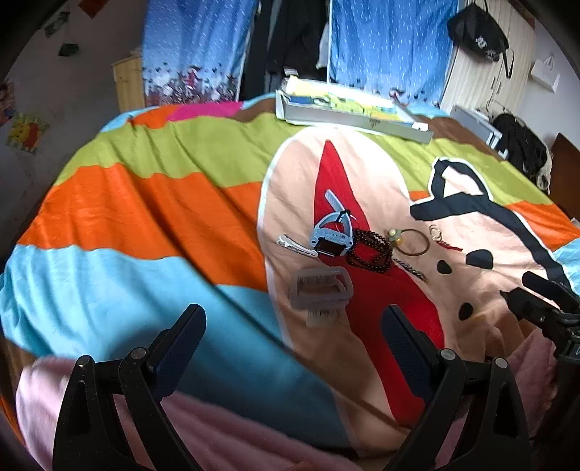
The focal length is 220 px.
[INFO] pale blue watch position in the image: (331, 237)
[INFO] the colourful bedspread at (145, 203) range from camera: 26.1 cm.
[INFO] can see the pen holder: Nope.
